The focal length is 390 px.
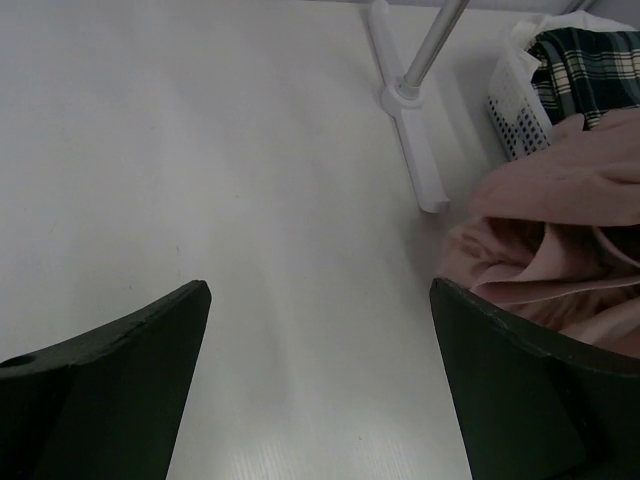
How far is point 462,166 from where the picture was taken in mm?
546

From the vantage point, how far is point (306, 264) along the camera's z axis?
1.395 ft

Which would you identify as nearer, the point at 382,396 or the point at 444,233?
the point at 382,396

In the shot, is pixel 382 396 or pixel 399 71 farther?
pixel 399 71

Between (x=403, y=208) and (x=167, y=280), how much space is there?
0.288 m

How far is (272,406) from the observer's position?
35.8 cm

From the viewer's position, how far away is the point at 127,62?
1.572 feet

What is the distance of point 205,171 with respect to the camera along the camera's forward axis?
1.454 feet

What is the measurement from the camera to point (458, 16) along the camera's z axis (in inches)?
17.04

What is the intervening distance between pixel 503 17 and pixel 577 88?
0.326 metres

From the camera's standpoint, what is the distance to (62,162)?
0.407 metres

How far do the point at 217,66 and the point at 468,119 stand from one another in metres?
0.373

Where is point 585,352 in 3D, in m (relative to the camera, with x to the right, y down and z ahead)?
(0.054, 0.023, 0.078)

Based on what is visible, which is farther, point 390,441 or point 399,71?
point 399,71

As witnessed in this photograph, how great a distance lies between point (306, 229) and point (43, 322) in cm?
26.5

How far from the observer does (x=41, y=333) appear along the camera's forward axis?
0.339 meters

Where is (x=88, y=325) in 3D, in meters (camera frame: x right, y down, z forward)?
(-0.209, 0.078, 0.350)
